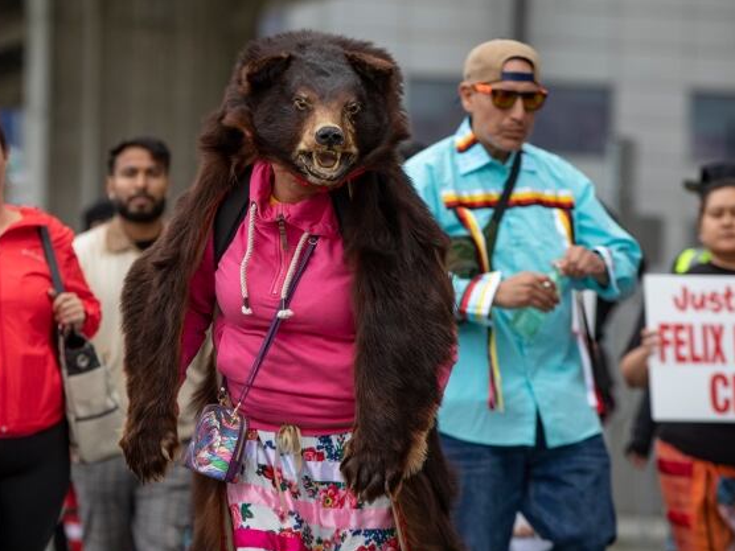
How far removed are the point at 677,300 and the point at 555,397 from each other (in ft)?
9.21

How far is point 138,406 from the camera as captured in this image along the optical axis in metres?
9.82

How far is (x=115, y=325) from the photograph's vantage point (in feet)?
51.0

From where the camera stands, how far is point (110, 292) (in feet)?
50.8

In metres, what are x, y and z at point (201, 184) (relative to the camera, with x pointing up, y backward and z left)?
(0.26, -10.09, 0.48)

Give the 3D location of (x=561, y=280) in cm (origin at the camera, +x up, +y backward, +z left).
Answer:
(-2, -1264, -70)

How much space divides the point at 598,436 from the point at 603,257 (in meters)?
0.71

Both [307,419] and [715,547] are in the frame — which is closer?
[307,419]

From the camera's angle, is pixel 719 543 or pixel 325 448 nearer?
pixel 325 448

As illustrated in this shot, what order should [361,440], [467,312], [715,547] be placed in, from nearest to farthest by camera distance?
1. [361,440]
2. [467,312]
3. [715,547]

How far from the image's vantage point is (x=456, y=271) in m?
12.6

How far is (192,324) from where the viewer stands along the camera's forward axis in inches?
404

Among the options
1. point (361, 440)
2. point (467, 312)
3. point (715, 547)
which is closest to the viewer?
point (361, 440)

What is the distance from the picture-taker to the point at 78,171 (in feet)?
108

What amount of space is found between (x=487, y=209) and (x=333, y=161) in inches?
131

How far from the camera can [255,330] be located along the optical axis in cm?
997

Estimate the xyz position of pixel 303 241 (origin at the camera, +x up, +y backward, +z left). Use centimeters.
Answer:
(10, -991, 18)

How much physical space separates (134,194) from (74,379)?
319 cm

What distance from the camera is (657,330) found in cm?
1528

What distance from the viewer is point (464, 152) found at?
42.6ft

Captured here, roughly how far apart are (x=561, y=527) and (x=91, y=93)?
817 inches

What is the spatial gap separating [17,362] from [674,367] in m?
3.73
